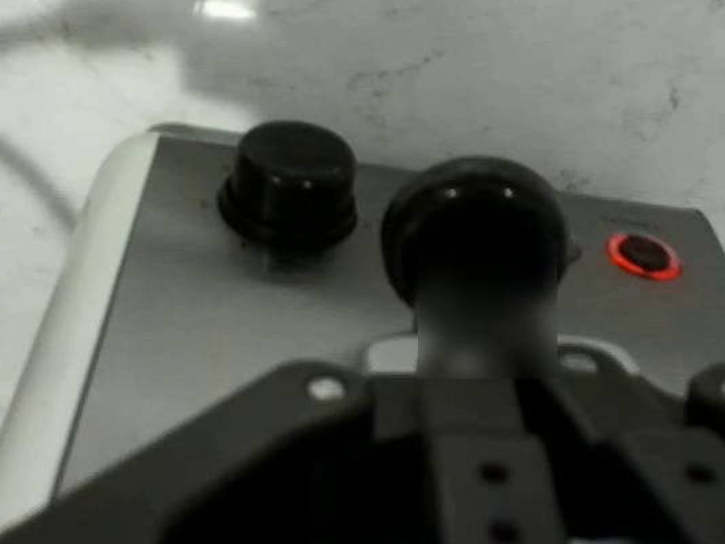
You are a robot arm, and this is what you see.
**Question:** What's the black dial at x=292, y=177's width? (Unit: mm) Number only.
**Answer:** 27

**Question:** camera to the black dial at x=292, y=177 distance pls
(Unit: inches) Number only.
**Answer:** 7.6

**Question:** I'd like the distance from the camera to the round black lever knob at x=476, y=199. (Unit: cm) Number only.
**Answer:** 16.3

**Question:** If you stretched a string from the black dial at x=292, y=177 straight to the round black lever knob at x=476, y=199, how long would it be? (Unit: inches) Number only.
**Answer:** 1.7

